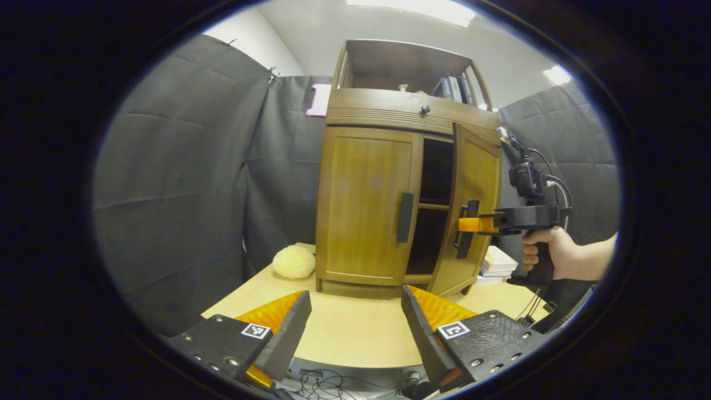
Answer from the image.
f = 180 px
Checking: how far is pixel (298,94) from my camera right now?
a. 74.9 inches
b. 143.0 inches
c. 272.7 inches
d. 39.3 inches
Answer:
d
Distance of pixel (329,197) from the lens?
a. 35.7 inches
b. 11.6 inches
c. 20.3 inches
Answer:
c
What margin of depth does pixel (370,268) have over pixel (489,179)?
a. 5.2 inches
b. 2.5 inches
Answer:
a
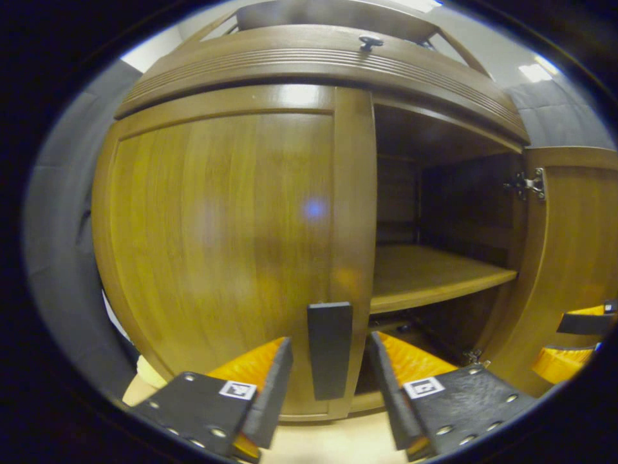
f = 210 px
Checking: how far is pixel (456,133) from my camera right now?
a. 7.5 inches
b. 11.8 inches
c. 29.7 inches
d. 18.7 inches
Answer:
a
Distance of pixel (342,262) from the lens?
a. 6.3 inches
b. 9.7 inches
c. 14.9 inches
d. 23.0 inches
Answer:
a
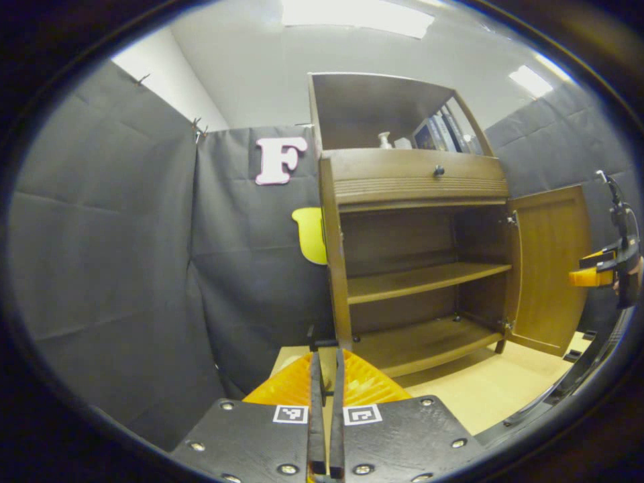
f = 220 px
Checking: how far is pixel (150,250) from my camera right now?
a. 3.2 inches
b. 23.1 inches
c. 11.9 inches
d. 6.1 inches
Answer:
b
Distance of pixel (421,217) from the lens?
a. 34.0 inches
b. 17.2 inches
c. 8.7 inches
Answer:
a
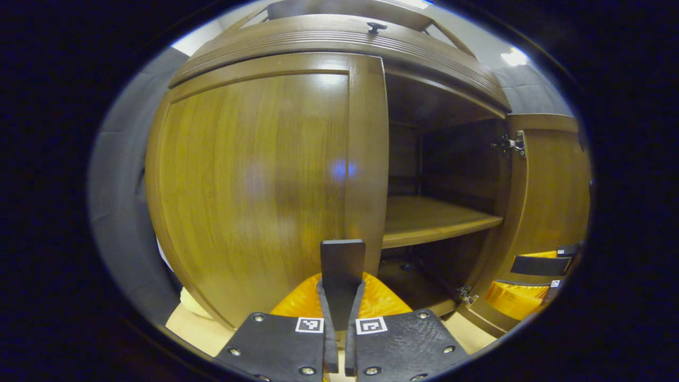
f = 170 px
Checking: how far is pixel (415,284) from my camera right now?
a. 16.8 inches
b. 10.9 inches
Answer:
a
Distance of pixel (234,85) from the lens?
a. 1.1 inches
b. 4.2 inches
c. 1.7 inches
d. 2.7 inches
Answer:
b
